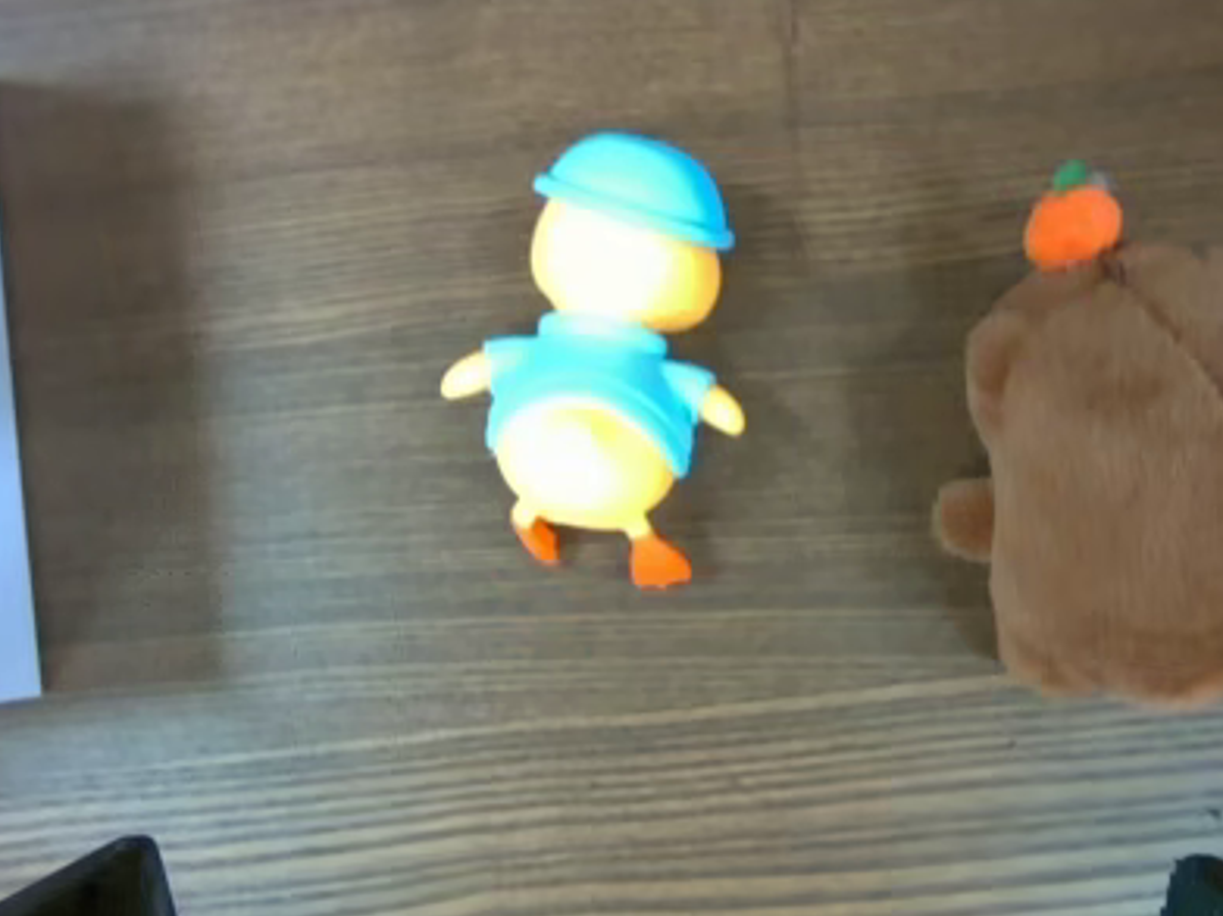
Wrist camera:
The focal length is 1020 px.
bigger irl out of the blue hat at [624, 176] and the brown plush toy at [1174, 526]: the brown plush toy
For the brown plush toy at [1174, 526] to get to the duck at [605, 407], it must be dragged across the image to the left.
direction to move the brown plush toy at [1174, 526] to reach the blue hat at [624, 176], left or right: left
